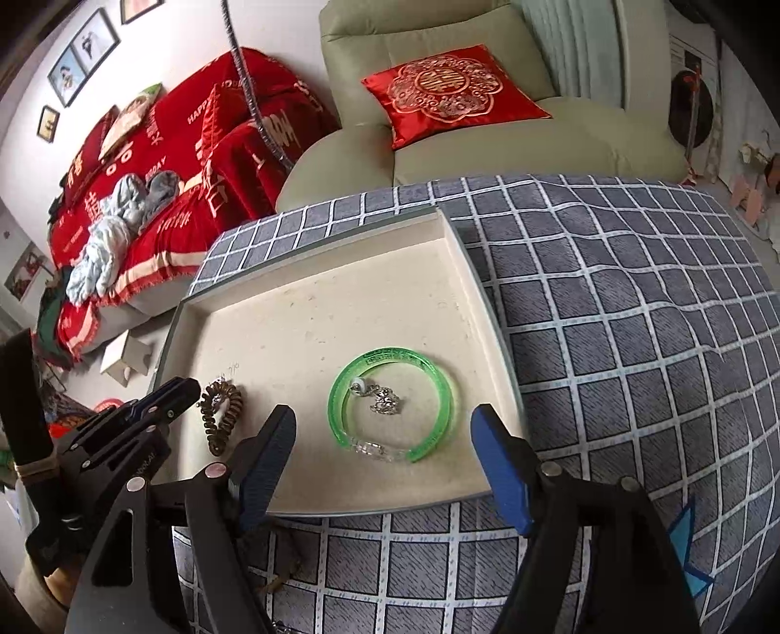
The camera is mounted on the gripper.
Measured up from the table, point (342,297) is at 0.0cm.
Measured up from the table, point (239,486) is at 11.2cm.
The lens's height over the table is 17.8cm.
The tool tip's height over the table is 5.5cm.
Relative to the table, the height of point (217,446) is 1.6cm.
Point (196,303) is 2.3cm above the table.
